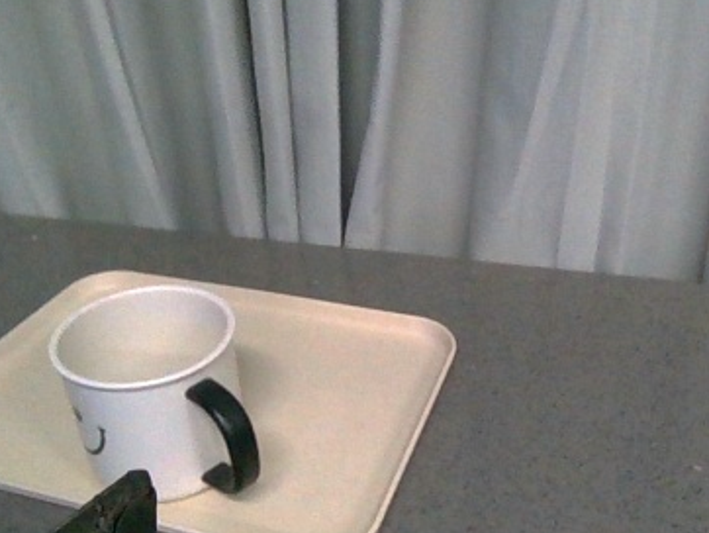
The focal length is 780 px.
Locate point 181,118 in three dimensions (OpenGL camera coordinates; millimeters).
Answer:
(-146, 124, -684)

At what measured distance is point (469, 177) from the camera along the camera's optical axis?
2.061 feet

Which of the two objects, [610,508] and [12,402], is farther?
[12,402]

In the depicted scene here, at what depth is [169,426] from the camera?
1.307ft

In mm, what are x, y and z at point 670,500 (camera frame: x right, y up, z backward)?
(172, -127, -403)

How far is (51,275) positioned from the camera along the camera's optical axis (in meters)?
0.67

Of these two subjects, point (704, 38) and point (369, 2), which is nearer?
point (704, 38)

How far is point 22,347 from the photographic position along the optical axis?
569 millimetres

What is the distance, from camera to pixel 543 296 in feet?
1.96

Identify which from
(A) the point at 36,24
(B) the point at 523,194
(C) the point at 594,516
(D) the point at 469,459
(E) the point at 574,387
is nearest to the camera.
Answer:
(C) the point at 594,516

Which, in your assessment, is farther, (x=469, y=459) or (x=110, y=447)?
(x=469, y=459)

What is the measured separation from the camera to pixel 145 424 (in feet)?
1.29

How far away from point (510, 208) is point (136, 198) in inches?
13.37

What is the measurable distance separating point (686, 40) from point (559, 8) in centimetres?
9.4

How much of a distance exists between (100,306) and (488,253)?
1.064 feet

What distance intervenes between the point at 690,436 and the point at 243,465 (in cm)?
26.2

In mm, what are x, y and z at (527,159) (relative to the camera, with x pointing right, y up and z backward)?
(131, 80, -589)

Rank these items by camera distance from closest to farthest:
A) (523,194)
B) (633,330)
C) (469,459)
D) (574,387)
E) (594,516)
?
(594,516) → (469,459) → (574,387) → (633,330) → (523,194)

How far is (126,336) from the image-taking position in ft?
1.50

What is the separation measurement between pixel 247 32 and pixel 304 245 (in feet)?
0.60

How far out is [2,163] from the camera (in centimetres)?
74.9

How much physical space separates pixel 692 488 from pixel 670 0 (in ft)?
1.05

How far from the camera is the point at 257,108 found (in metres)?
0.65
